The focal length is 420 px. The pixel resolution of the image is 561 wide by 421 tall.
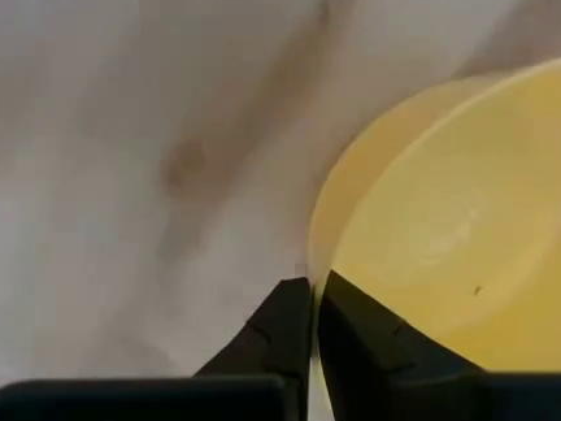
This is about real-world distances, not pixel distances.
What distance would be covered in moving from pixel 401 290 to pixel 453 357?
0.310ft

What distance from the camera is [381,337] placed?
7.0 centimetres

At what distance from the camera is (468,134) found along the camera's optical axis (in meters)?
0.138

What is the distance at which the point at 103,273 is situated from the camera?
5.37 inches

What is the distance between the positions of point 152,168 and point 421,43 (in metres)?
0.087

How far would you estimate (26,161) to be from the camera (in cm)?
11.3

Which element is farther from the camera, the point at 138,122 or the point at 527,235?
the point at 527,235

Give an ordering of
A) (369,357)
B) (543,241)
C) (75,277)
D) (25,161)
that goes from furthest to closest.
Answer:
(543,241), (75,277), (25,161), (369,357)

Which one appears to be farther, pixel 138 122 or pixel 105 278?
pixel 105 278

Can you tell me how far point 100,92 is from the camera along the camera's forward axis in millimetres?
110

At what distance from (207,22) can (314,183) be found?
0.059 m

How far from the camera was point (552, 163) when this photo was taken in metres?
0.143

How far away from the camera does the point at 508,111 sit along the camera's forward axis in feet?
0.438

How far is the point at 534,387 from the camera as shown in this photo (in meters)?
0.035

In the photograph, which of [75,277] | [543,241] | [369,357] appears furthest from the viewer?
[543,241]

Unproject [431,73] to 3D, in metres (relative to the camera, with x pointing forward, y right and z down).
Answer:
(0.130, 0.046, -0.042)

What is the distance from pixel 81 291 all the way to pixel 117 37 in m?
0.082

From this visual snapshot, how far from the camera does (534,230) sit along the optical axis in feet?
0.507

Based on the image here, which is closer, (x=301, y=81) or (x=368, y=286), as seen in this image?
(x=301, y=81)

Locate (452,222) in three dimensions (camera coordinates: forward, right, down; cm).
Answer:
(15.4, 6.2, 0.4)

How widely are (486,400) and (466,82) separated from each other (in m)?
0.116

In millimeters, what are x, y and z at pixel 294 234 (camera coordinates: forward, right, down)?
(147, 5, 8)

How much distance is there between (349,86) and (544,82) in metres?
0.057
